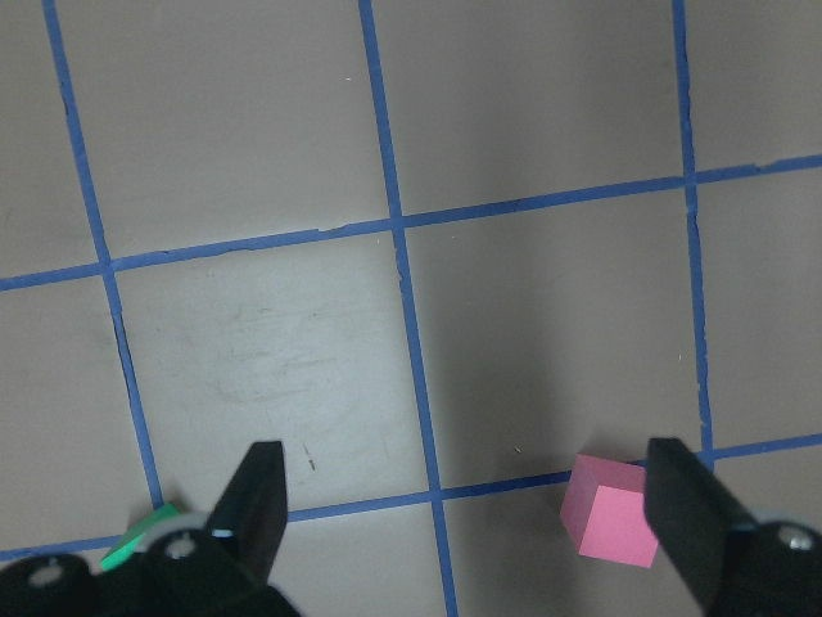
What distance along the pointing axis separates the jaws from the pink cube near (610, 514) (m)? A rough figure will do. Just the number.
0.28
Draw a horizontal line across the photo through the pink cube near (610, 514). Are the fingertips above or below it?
above
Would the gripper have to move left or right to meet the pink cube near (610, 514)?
right
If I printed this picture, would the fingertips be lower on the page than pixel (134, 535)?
no
